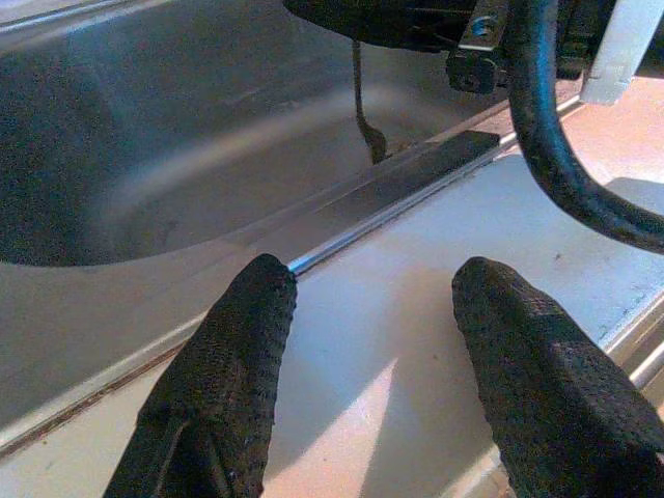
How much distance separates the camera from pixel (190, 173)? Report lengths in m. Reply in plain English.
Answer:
It's roughly 0.468 metres from the lens.
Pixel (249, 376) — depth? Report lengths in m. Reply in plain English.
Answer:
It's 0.068 metres away.
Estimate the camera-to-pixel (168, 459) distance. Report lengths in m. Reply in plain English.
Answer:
About 0.055 metres.
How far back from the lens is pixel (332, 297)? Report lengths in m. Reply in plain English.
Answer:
Somewhere near 0.116 metres.
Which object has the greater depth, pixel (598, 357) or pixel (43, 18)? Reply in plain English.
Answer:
Pixel (43, 18) is farther.
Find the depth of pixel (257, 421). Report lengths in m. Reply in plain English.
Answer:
Its depth is about 0.070 metres.
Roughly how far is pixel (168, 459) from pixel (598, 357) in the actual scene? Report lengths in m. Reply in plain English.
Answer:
Roughly 0.063 metres.
